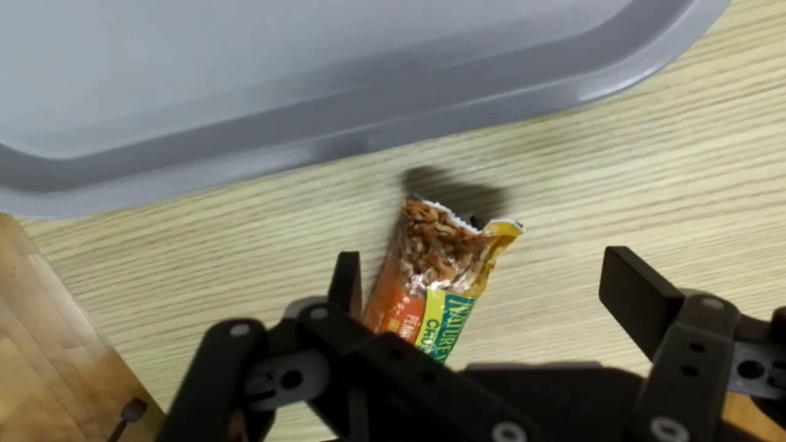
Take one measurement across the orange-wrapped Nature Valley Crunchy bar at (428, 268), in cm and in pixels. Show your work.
Actual size ≈ 4.1 cm
Opposite edges: (389, 250), (481, 293)
Size in the image = √((481 - 389)² + (293 - 250)²) = 102 px
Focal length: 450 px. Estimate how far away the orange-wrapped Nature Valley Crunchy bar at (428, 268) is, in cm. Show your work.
Depth = focal length × actual size / size in the image = 450 × 4.1 / 102 = 18.1 cm
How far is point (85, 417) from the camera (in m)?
1.379
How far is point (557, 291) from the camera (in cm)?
21.3
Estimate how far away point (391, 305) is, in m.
0.186
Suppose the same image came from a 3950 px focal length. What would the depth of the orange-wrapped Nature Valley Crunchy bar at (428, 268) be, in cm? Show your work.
Depth = focal length × actual size / size in the image = 3950 × 4.1 / 102 = 158.8 cm
